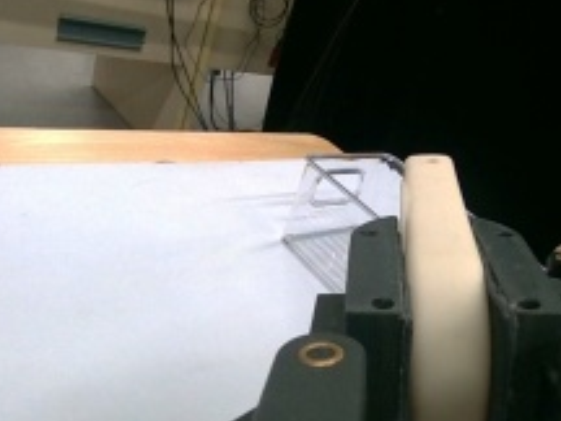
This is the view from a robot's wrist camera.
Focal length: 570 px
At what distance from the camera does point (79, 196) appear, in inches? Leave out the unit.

16.6

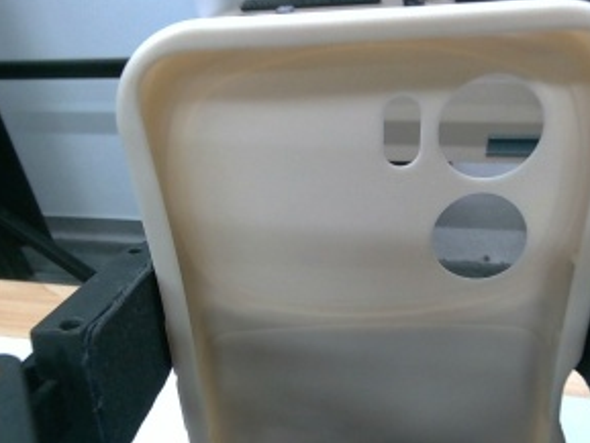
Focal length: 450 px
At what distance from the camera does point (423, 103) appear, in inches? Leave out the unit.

2.6

